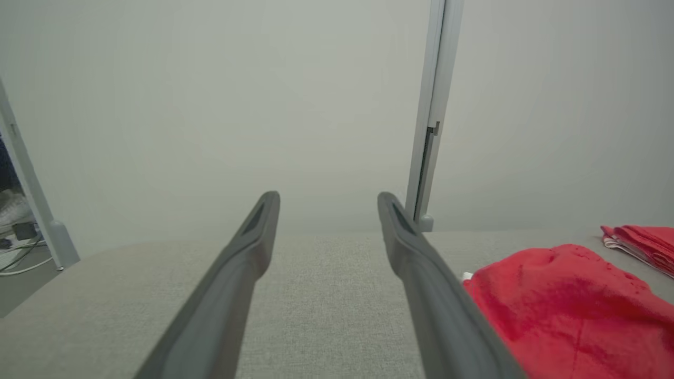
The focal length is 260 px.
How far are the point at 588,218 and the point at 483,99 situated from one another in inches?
21.00

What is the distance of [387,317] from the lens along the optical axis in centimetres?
26.8

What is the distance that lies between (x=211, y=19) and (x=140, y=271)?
49.2cm

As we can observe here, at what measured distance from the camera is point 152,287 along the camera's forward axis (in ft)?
1.020

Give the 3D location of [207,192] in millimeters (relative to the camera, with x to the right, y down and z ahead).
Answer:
(-338, 26, 666)

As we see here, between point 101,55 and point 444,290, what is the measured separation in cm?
77.0

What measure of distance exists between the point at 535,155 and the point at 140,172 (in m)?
1.022

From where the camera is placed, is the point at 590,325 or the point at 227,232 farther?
the point at 227,232

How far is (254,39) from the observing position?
1.763 feet

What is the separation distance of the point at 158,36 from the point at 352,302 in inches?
25.12

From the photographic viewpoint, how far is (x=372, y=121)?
0.618 metres

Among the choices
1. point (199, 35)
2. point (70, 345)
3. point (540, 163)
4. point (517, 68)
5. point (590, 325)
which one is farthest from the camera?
point (540, 163)

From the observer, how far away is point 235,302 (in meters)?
0.064

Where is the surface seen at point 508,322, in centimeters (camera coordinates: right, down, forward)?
(14.4, 11.7, 21.0)

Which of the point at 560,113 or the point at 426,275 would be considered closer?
the point at 426,275

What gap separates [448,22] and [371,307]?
587mm

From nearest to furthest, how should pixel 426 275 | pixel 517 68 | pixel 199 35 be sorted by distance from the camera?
pixel 426 275 → pixel 199 35 → pixel 517 68

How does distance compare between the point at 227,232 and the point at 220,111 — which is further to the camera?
the point at 227,232

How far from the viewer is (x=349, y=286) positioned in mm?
311

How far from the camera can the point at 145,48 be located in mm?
529

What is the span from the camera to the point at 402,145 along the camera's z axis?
25.39 inches

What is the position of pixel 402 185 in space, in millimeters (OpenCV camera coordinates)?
(175, 5, 687)

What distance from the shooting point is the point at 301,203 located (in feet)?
2.267
